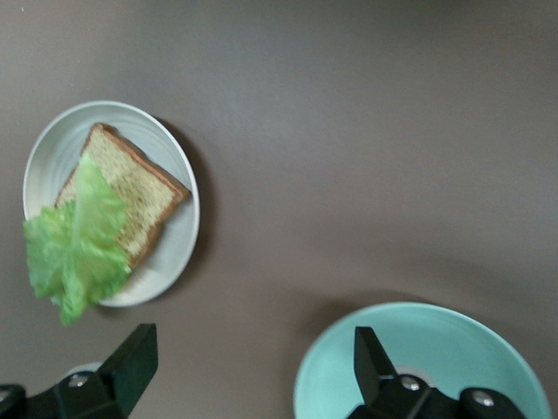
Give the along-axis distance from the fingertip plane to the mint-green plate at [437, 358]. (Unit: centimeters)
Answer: 11.3
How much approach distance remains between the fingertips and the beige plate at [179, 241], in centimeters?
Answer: 17.0
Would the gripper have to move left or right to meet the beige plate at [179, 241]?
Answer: left
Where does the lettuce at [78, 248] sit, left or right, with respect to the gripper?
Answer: left
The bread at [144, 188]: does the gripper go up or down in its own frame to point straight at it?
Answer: up
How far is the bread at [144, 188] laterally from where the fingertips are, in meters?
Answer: 0.117 to the left
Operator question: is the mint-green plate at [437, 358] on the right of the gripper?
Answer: Yes
